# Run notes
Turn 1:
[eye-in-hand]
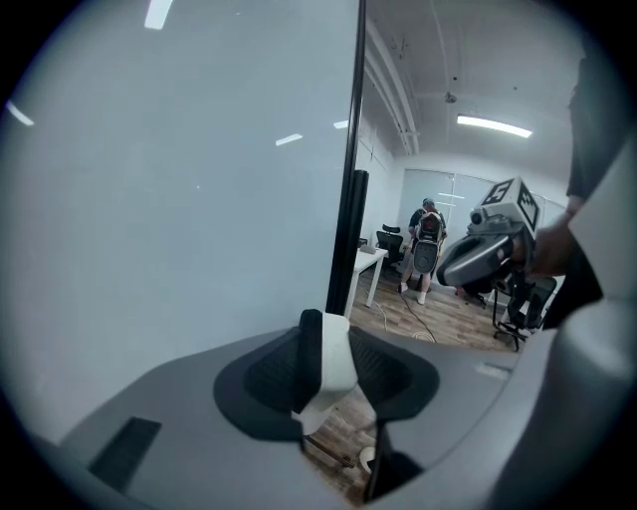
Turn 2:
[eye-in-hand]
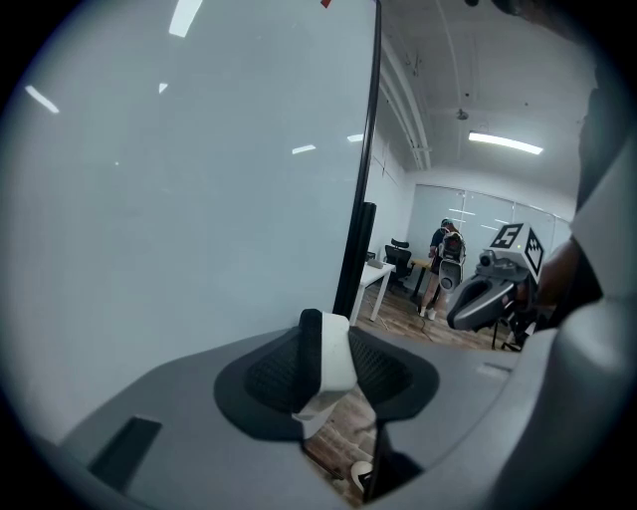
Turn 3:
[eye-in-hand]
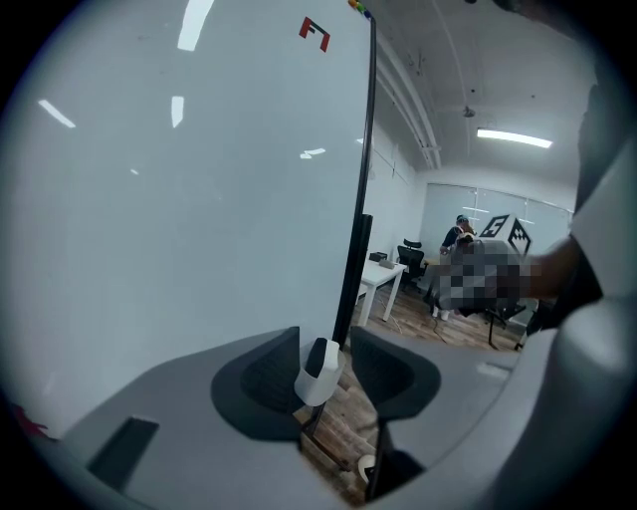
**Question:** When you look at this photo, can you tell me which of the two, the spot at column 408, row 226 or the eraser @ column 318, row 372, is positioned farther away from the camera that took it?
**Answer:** the spot at column 408, row 226

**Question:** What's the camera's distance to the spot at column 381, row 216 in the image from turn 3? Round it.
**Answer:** roughly 214 cm

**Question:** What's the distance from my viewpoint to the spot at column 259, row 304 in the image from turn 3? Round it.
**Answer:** roughly 15 cm

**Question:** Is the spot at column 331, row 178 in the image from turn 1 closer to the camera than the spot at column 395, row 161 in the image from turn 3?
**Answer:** yes

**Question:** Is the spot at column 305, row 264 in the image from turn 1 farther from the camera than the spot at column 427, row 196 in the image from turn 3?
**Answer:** no

